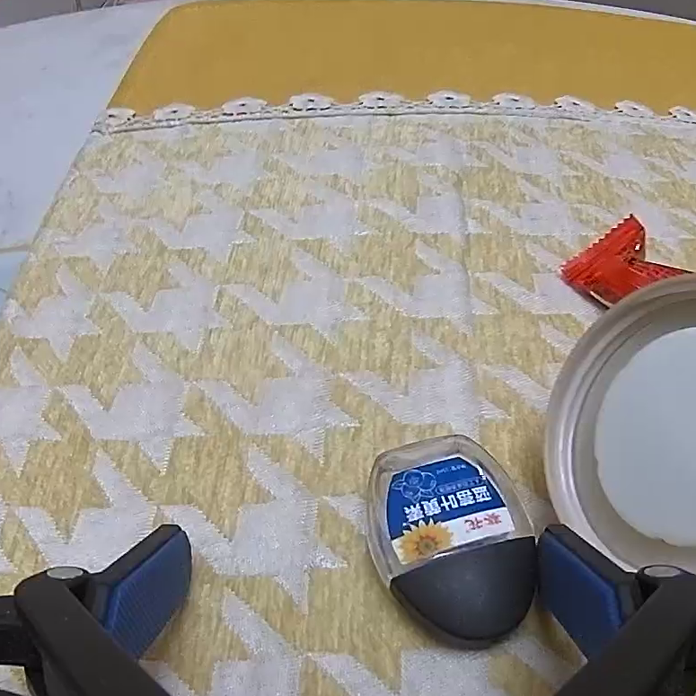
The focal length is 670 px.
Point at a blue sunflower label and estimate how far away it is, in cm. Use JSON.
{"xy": [448, 504], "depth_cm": 15.9}
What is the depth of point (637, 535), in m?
0.150
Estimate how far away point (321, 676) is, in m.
0.147
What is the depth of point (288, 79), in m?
0.341
